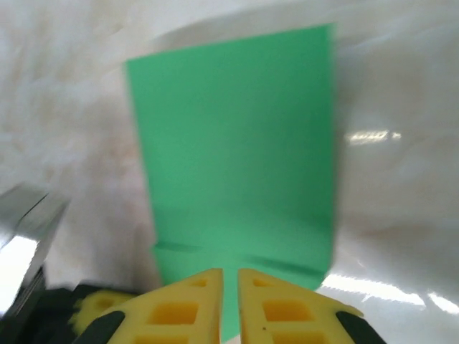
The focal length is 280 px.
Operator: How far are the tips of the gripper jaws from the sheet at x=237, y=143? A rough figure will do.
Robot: 2 in
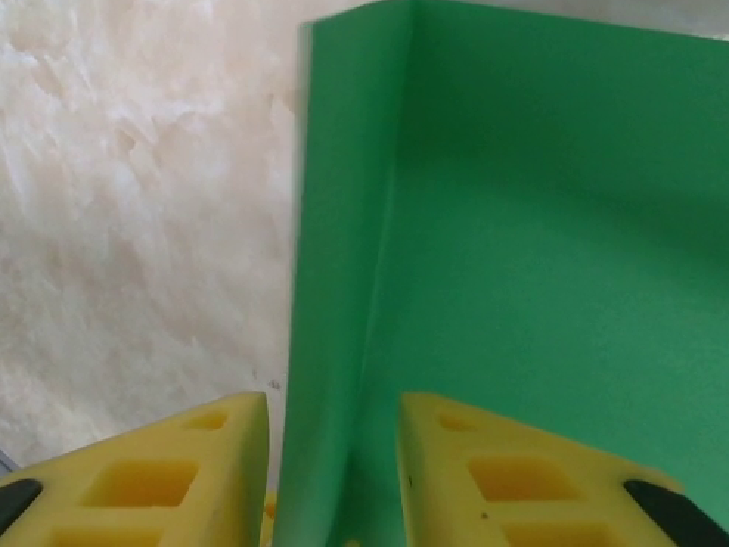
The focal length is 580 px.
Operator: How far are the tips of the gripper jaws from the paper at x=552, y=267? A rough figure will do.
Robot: 2 in
